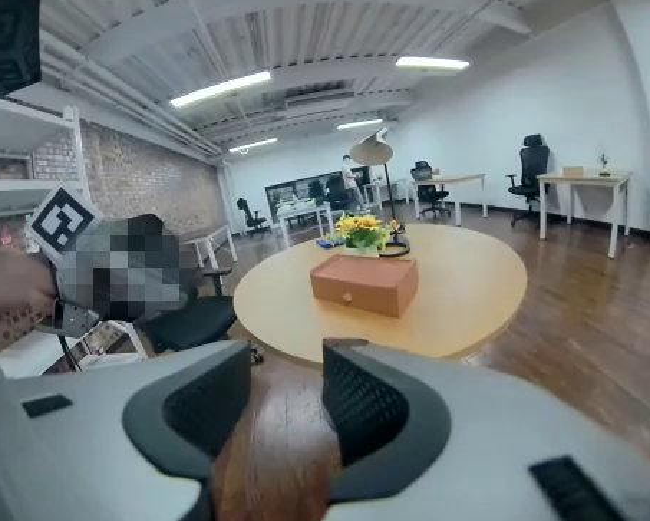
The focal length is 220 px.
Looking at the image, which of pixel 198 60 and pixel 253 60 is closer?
pixel 198 60

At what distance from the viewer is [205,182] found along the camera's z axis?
4.556m

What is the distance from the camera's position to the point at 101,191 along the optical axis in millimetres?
1394

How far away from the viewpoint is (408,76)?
333.9 cm

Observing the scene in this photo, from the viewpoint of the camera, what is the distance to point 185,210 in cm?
335.9

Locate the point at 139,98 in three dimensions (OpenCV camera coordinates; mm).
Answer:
(-2122, -1886, 1519)

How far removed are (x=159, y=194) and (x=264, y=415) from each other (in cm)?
320.5

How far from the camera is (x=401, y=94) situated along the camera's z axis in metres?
4.100

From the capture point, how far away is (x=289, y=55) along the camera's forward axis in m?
2.109

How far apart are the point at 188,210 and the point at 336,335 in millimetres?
4106

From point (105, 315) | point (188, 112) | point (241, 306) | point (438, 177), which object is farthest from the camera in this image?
point (438, 177)

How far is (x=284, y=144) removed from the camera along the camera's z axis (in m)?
4.849

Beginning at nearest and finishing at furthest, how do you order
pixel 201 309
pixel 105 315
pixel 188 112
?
1. pixel 105 315
2. pixel 201 309
3. pixel 188 112

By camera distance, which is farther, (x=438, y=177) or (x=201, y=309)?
(x=438, y=177)

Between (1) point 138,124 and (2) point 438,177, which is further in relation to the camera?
(2) point 438,177

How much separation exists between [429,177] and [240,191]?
14.280 ft

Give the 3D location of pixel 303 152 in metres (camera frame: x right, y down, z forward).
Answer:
(-0.482, -2.702, 5.000)

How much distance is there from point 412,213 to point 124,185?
5037mm

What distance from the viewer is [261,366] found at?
1.309m

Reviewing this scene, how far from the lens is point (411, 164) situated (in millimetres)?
5150

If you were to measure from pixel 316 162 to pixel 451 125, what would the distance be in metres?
3.174

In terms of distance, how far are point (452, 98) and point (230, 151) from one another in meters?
5.097

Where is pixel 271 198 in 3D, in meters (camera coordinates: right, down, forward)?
(-1.343, -1.583, 5.261)
